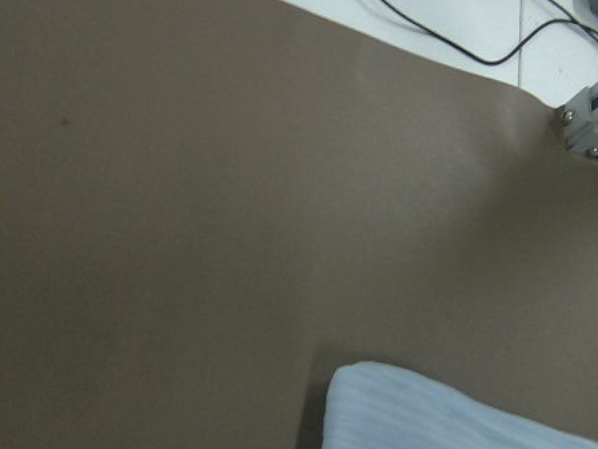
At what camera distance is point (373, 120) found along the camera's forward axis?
0.317 metres

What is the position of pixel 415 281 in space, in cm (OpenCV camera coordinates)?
(5.4, 2.6, 28.5)

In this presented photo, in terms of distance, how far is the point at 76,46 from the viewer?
285mm

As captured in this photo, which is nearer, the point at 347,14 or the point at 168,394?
the point at 168,394

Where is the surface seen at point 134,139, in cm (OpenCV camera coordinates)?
(-7.1, -3.7, 27.4)

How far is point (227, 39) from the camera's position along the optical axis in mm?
311

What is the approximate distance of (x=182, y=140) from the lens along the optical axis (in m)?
0.281

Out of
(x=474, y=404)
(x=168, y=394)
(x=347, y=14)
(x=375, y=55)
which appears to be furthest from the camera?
(x=347, y=14)

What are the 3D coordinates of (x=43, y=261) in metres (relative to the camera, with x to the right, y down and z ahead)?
(-0.096, 0.014, 0.243)

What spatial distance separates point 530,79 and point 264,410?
0.400m

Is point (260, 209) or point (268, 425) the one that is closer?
point (268, 425)

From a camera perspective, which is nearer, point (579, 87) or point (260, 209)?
point (260, 209)

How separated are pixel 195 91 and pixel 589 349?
0.742ft

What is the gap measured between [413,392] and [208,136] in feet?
0.469

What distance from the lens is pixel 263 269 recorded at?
0.875 feet

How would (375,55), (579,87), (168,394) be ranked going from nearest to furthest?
(168,394) < (375,55) < (579,87)

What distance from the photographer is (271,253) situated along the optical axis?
0.889 ft

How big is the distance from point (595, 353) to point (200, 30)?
0.251 m

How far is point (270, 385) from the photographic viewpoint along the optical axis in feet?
0.813

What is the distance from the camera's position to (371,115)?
0.319 m

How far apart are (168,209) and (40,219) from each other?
4.8cm

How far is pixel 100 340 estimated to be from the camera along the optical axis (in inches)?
9.34

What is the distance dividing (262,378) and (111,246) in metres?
0.079
